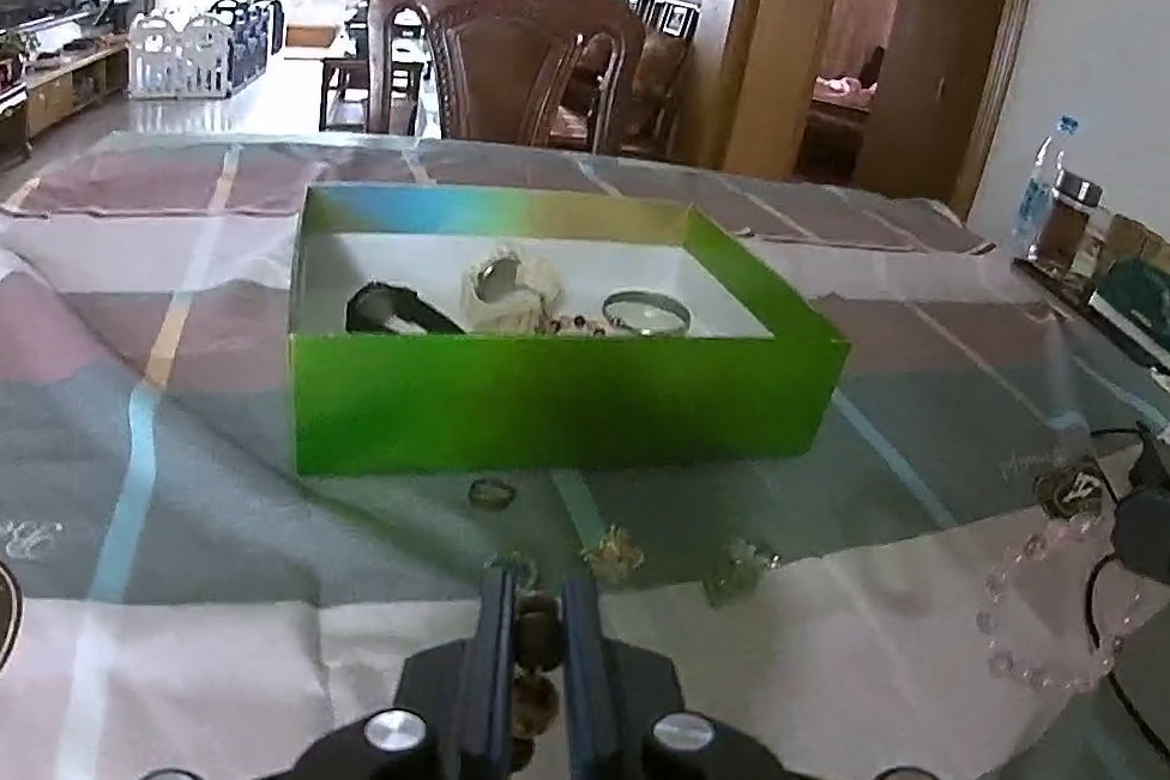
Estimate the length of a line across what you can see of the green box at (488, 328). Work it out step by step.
Physical size ≈ 29.4 cm
Edges: (289, 328), (836, 328)
Size in pixels = 836 - 289 = 547 px
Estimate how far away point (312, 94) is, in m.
4.423
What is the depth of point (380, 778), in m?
0.071
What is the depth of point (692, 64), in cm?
249.3
